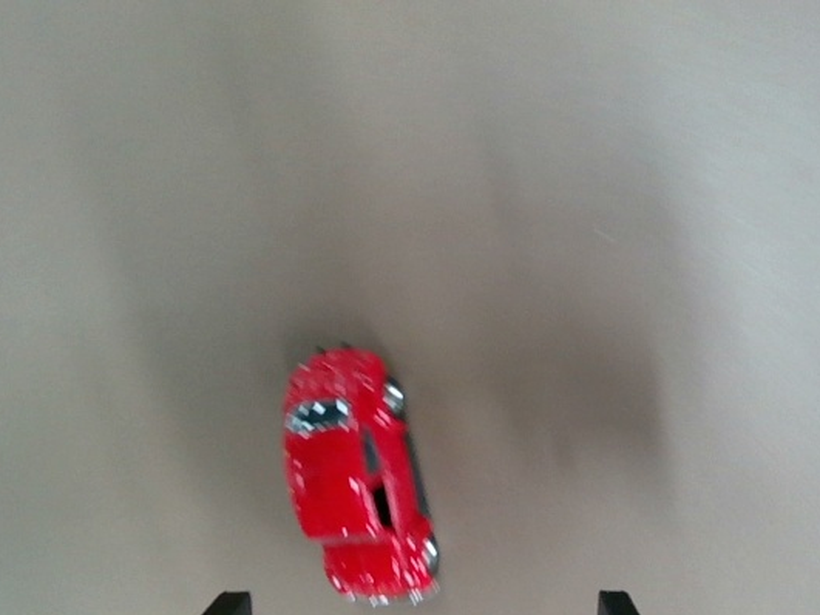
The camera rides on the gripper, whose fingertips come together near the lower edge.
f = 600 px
* **the toy at [354, 478] left-right offset from the jaws:** 3 centimetres to the left
* **jaw tips to the toy at [354, 478] forward along the approach axis:** 5 centimetres
* **the toy at [354, 478] offset above or below gripper aim (wrist camera):** 2 centimetres up
